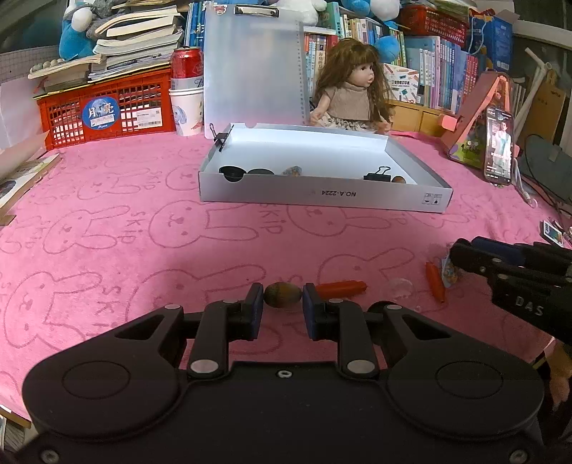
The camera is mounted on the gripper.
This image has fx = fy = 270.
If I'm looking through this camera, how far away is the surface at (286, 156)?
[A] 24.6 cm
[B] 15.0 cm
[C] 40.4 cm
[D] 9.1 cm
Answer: C
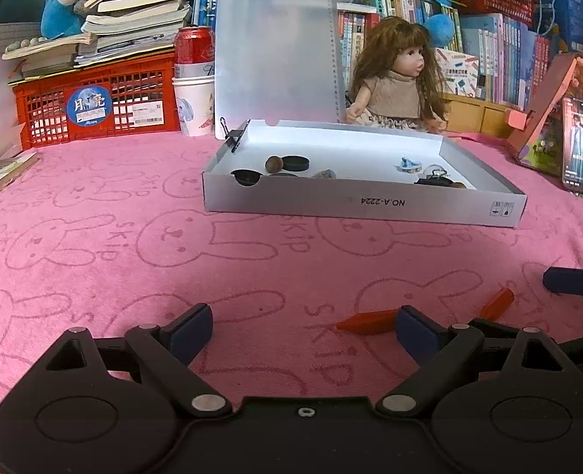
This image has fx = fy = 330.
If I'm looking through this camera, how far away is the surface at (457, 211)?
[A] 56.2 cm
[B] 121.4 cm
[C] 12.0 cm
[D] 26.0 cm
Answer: D
